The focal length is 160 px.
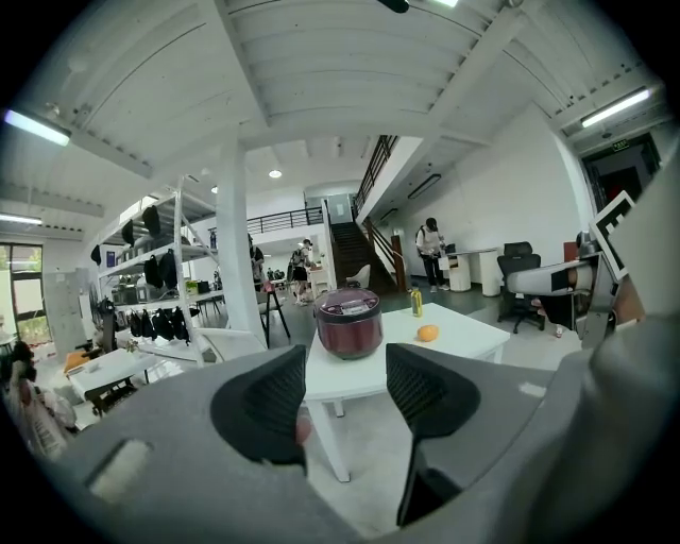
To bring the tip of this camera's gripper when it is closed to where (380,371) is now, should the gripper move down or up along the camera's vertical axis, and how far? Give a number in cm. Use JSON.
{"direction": "down", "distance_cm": 28.3}

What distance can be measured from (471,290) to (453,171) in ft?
7.872

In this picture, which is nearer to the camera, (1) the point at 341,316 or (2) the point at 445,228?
(1) the point at 341,316

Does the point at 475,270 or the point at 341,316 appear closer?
the point at 341,316

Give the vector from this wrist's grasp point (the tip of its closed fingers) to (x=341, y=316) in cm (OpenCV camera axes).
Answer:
(-1.0, 9.8, 37.1)

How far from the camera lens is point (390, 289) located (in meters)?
3.689

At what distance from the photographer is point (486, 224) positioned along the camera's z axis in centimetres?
215.2

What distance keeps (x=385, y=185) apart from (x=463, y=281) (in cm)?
257.6

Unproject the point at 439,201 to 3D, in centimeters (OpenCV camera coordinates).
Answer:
(227.5, -154.5, 325.9)

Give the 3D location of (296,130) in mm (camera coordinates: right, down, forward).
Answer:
(-480, -1458, 1357)

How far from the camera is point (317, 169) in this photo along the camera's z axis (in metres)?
6.424

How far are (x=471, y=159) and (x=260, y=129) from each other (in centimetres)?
330.3

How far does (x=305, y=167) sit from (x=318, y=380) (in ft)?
25.413

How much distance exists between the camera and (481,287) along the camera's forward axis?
246.2cm

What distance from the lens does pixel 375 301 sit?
553 millimetres

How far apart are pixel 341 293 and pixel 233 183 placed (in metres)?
1.532

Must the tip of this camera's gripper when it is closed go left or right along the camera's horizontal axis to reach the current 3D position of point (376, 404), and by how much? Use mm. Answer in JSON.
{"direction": "right", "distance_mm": 259}

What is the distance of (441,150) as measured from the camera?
84.30 inches

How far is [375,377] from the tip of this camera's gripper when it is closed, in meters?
0.441

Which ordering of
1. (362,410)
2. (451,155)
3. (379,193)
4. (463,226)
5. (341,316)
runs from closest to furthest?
(341,316)
(362,410)
(451,155)
(463,226)
(379,193)

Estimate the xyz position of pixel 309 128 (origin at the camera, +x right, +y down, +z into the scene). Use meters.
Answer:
(-0.343, -1.474, 1.357)

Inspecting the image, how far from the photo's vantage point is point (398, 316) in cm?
91.0

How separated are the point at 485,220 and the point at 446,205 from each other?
107.6 cm

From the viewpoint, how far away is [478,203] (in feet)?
7.253

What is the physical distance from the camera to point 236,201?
1309 millimetres

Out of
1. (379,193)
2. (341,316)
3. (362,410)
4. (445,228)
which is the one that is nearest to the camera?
(341,316)

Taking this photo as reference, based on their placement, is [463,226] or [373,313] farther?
[463,226]
